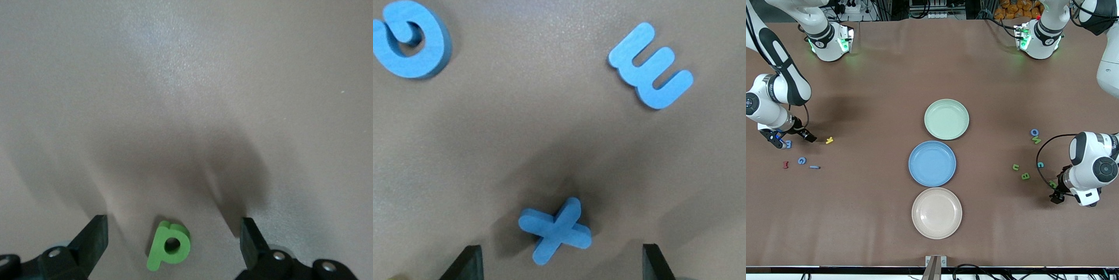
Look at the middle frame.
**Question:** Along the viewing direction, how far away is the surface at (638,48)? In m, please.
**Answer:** 0.13 m

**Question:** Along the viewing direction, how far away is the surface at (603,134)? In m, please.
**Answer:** 0.15 m

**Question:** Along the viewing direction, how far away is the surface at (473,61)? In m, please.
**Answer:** 0.14 m

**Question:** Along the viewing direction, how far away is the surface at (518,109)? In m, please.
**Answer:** 0.15 m

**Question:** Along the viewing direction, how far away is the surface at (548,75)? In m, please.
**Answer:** 0.14 m

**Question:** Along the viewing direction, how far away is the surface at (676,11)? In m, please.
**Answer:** 0.13 m

